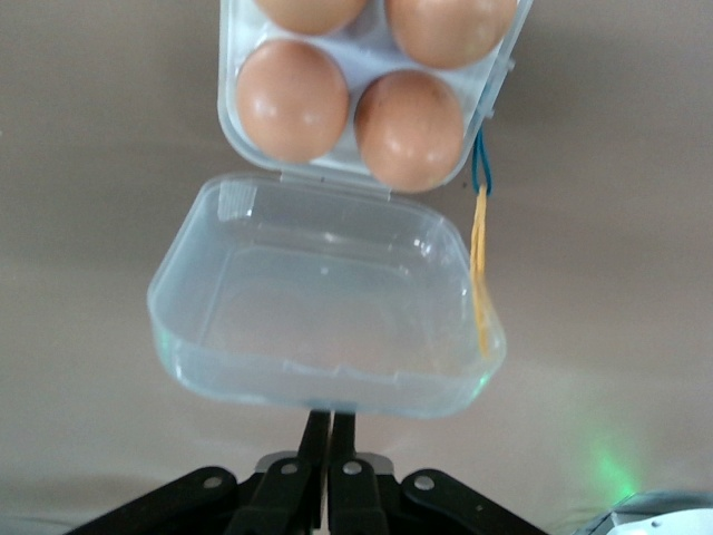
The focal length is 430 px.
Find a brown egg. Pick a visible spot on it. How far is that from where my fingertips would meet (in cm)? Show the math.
Where the fingertips would meet: pixel (332, 435), depth ≈ 16.4 cm
Brown egg: pixel (293, 94), depth ≈ 15.4 cm
Forward = object depth − fingertip depth = 15.4 − 16.4 = -1.0 cm
Right of the fingertips ≈ -1.3 cm
Down from the fingertips ≈ -12.6 cm
Distance = √(forward² + right² + down²) = √((-1.0)² + (-1.3)² + (-12.6)²) = 12.7 cm
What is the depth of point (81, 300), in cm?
26.3
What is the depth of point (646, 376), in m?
0.345
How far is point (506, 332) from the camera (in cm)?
29.9
